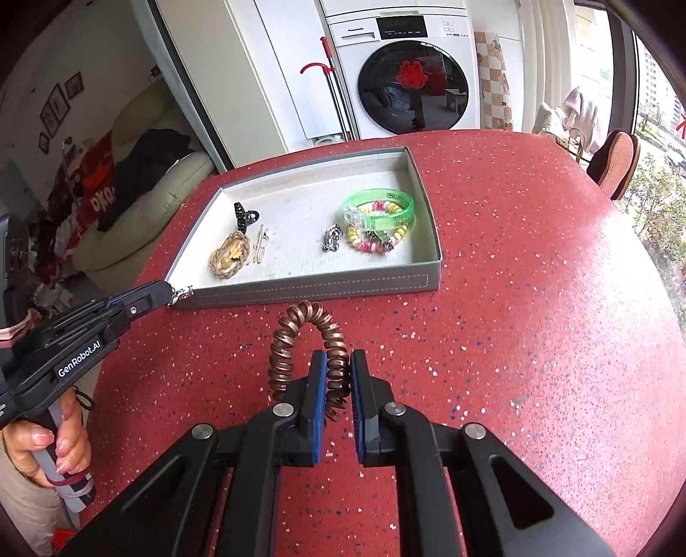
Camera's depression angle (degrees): 49°
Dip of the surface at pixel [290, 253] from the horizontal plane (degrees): 0°
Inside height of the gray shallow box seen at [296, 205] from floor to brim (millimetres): 32 mm
